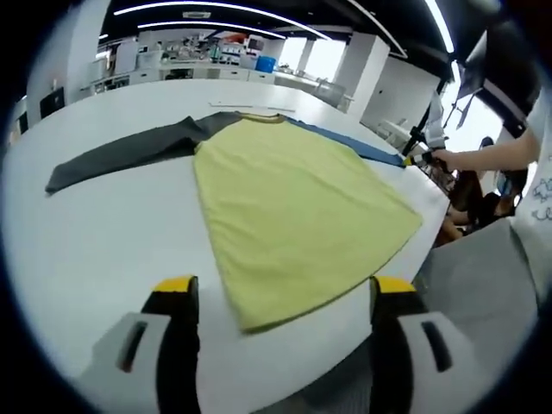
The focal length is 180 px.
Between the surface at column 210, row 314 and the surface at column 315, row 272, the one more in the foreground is the surface at column 210, row 314.
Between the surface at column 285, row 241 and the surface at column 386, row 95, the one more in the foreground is the surface at column 285, row 241.
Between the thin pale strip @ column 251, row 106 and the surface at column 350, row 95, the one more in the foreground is the thin pale strip @ column 251, row 106.
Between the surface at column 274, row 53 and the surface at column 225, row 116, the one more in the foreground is the surface at column 225, row 116.
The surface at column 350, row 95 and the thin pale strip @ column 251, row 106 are 4298 millimetres apart.
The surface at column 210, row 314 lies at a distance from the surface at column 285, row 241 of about 103 millimetres.
